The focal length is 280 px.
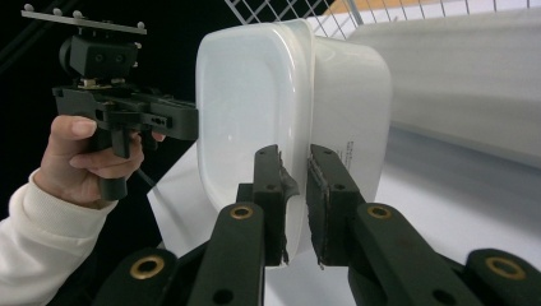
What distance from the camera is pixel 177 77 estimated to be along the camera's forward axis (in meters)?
1.088

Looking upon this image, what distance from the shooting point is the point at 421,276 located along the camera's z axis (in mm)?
49

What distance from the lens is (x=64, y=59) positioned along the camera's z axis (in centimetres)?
22.2

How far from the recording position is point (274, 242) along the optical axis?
0.076 metres

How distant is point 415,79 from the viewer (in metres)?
0.294

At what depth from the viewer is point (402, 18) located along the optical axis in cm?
37.7

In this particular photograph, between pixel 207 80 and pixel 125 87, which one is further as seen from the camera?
pixel 125 87

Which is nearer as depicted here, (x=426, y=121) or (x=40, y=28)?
(x=426, y=121)

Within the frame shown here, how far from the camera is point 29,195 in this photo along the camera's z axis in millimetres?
266

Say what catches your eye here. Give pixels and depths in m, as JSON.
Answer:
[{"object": "box", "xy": [281, 96], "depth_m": 0.109}]

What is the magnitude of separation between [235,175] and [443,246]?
0.161m

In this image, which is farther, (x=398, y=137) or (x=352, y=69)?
(x=398, y=137)

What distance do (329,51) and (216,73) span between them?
0.272ft

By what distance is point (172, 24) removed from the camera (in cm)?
101.9

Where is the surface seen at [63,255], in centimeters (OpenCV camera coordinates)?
(-22.1, 11.0, 29.3)

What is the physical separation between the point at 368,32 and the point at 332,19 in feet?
0.439

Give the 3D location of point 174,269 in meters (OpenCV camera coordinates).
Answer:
(-0.018, 0.023, 0.053)

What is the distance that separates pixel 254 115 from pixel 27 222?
27.8 centimetres
